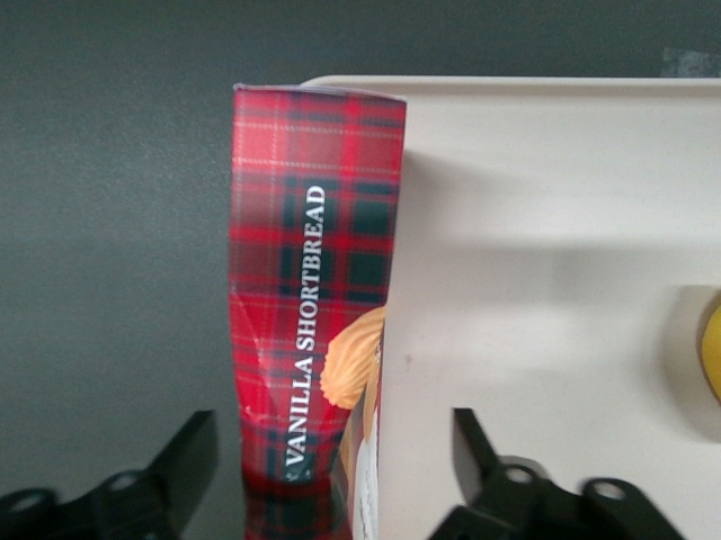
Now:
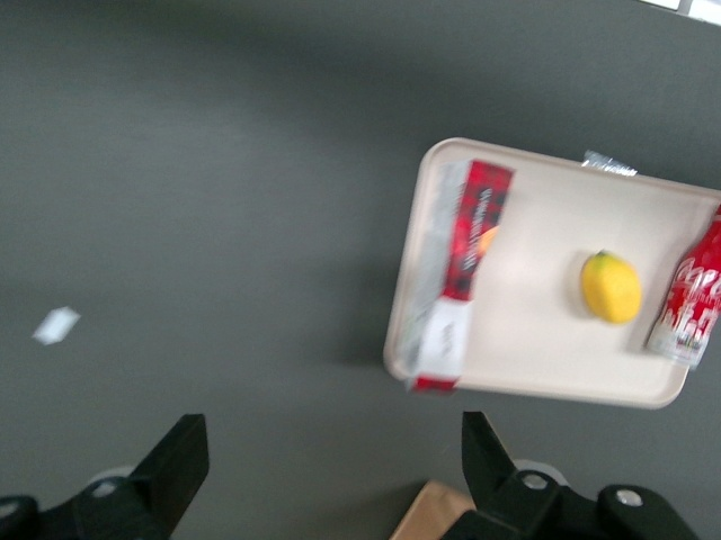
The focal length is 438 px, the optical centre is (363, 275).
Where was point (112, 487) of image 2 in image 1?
on the gripper
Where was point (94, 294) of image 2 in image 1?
out of view
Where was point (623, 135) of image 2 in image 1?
out of view
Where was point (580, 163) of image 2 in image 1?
[655, 81]
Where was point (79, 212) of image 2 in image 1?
out of view
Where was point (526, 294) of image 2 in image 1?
[572, 400]
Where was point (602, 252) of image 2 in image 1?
out of view
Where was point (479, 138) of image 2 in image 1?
[393, 71]
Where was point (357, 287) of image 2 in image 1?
hidden
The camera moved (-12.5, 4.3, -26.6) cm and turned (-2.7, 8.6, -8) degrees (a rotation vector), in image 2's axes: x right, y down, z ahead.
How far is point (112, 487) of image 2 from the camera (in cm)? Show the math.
Same point in image 1: it moves with the camera, so can't triangulate
Estimated depth ~ 10.5 cm
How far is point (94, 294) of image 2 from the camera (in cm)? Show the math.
Same point in image 1: out of view, so can't triangulate
Estimated depth ~ 44.1 cm
